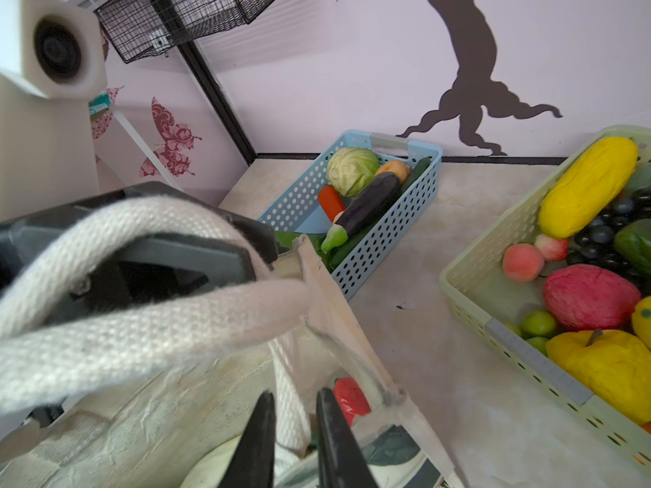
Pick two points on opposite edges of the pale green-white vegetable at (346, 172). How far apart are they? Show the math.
Physical size ≈ 8.5 cm
Edge pixels: (334, 187), (367, 150)
Apparent size = √((367 − 334)² + (187 − 150)²) = 50 px
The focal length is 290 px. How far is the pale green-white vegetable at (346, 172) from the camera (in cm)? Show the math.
Depth = focal length × physical size / apparent size = 290 × 8.5 / 50 = 49.3 cm
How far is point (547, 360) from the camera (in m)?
0.238
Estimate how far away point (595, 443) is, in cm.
25.6
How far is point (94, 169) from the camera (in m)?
0.146
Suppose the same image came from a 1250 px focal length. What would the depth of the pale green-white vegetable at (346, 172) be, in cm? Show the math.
Depth = focal length × physical size / apparent size = 1250 × 8.5 / 50 = 212.5 cm
